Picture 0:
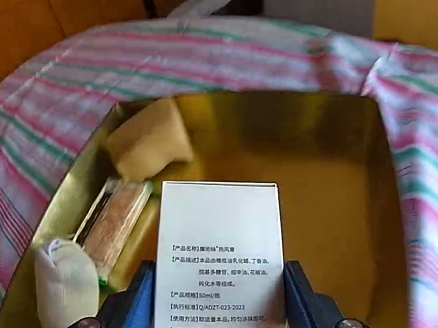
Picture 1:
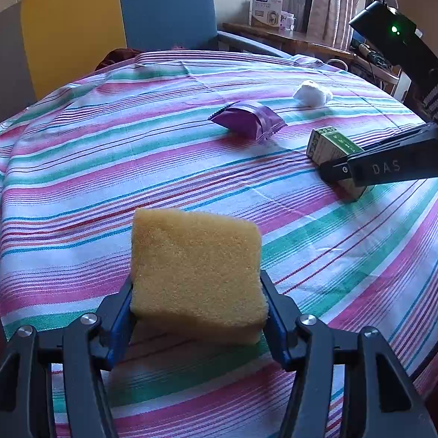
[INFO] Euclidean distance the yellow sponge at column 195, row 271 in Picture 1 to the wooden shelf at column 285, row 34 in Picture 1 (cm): 106
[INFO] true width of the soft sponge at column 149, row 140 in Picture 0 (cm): 8
